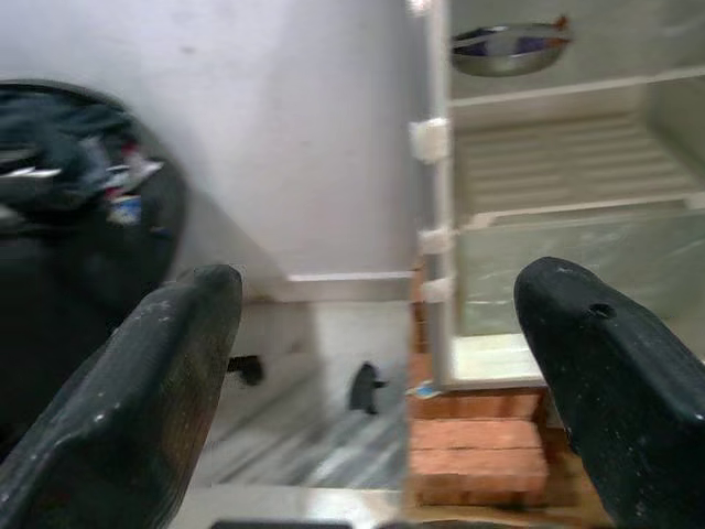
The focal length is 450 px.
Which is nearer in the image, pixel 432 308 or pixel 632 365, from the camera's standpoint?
pixel 632 365

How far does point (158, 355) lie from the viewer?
62 millimetres

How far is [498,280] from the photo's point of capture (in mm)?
655

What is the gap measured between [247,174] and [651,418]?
3.181 ft

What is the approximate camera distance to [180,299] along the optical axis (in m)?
0.07

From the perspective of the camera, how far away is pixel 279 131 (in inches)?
35.58

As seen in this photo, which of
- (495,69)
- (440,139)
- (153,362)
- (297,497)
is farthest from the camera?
(297,497)

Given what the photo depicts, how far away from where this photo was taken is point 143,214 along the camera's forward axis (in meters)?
0.71

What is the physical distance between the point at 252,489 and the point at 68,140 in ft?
2.28

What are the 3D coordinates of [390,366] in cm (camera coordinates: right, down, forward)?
(7.5, 22.4, 98.3)

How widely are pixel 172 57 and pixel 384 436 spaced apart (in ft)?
2.71

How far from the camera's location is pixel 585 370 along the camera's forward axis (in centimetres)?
7.4

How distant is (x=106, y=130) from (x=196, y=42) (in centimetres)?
23.1

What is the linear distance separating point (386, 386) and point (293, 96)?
61.5cm

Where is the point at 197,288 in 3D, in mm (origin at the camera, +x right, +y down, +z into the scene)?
(-28, 4, 79)

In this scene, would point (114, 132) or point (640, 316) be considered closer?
point (640, 316)

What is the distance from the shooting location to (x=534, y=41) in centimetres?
52.8

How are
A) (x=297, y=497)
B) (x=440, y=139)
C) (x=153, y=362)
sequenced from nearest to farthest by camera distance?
1. (x=153, y=362)
2. (x=440, y=139)
3. (x=297, y=497)

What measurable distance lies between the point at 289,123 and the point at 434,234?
0.51m

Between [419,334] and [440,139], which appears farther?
[419,334]

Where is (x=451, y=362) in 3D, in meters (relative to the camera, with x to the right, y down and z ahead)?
(0.140, 0.145, 0.666)

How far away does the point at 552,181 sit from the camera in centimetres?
60.8

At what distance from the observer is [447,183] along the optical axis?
47.3 centimetres
